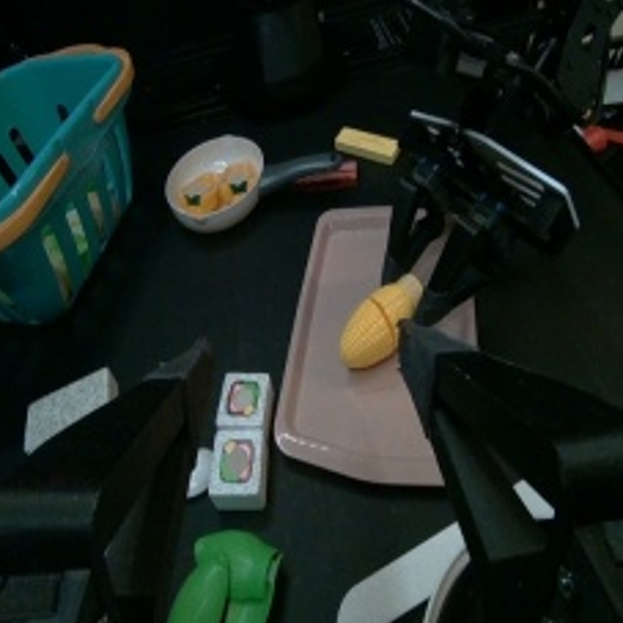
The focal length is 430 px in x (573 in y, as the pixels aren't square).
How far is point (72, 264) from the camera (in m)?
0.438
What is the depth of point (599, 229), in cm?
38.4
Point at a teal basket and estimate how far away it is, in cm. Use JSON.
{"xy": [39, 182], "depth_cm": 37.2}
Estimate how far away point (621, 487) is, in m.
0.072
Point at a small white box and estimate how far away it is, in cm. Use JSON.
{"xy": [240, 467], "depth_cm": 28.9}
